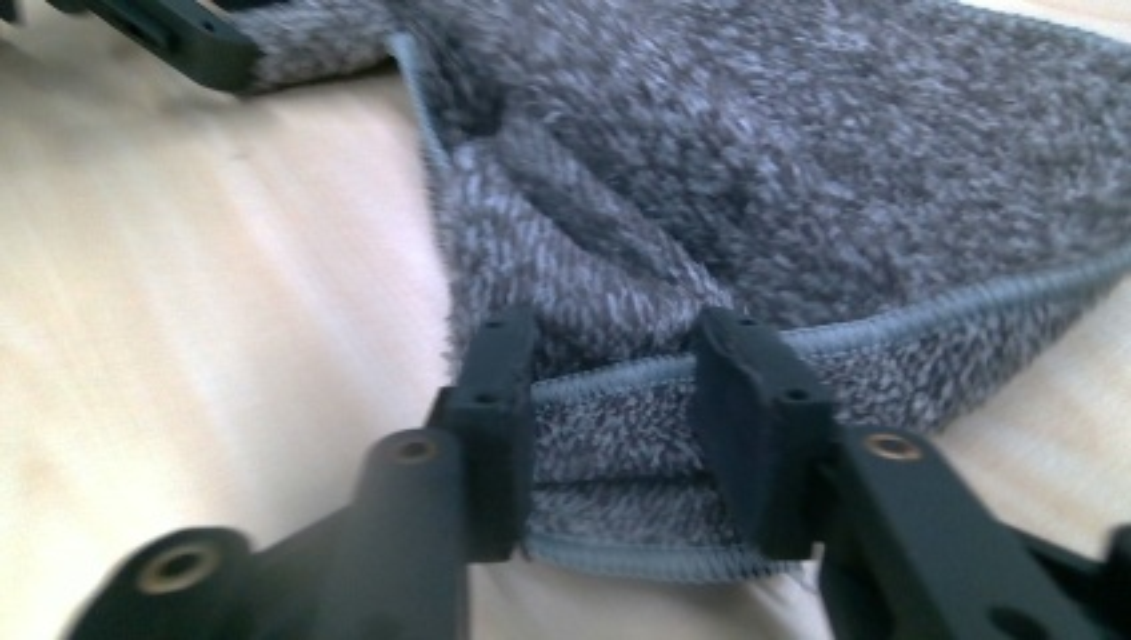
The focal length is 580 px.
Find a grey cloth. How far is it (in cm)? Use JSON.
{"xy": [830, 166], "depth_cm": 13.8}
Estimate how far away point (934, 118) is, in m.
0.145
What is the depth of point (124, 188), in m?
0.177
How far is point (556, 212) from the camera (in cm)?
14.0
